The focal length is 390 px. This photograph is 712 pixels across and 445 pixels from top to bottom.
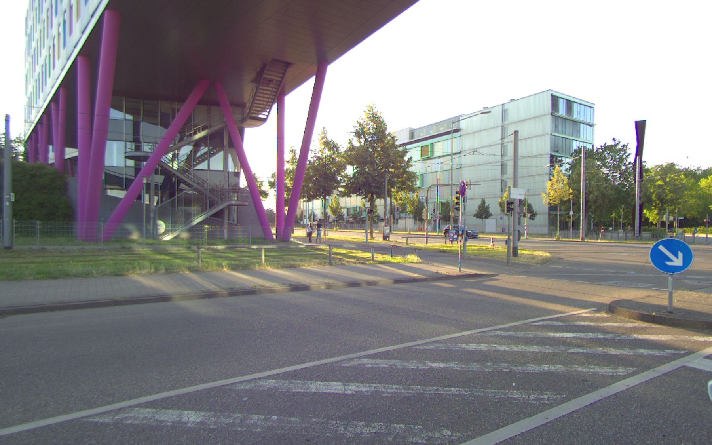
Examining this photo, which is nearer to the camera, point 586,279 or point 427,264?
point 586,279

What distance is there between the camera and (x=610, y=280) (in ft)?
38.8

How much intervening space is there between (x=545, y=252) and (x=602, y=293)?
41.3 ft

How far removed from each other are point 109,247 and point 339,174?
103 ft

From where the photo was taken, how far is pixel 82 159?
2541 cm

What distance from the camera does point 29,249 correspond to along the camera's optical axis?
1810 cm

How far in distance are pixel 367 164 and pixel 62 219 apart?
24.9 m

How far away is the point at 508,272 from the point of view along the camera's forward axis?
47.9 ft

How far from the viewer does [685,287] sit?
31.3ft

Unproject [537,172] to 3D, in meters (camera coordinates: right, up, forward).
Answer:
(34.99, 9.25, 75.93)

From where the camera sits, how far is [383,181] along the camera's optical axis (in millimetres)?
37103

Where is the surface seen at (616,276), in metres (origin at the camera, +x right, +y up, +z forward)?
(8.52, -1.69, 12.90)

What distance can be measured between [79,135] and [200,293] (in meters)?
23.1

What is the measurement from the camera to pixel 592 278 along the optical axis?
12506 millimetres

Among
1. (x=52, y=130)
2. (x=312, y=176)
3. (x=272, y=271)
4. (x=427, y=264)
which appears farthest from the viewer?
(x=312, y=176)

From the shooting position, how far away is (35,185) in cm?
2987

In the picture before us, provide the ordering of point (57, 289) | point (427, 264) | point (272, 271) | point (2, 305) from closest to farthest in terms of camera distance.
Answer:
1. point (2, 305)
2. point (57, 289)
3. point (272, 271)
4. point (427, 264)

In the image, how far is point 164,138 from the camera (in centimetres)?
2797

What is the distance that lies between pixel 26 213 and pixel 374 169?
27.6 metres

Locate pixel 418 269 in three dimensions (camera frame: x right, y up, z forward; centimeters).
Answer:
(218, -158, 1357)

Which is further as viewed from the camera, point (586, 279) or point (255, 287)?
point (586, 279)

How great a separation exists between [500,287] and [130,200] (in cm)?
3252
